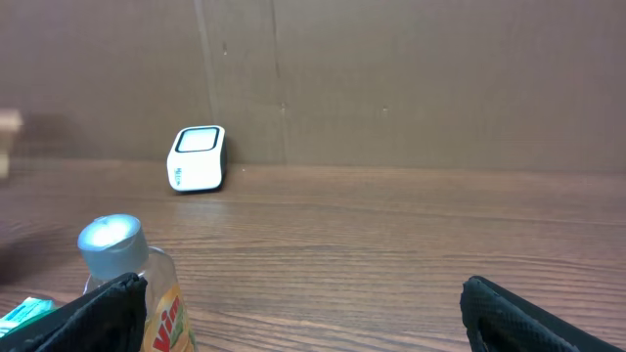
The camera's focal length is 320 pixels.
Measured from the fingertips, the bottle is 125 mm away.
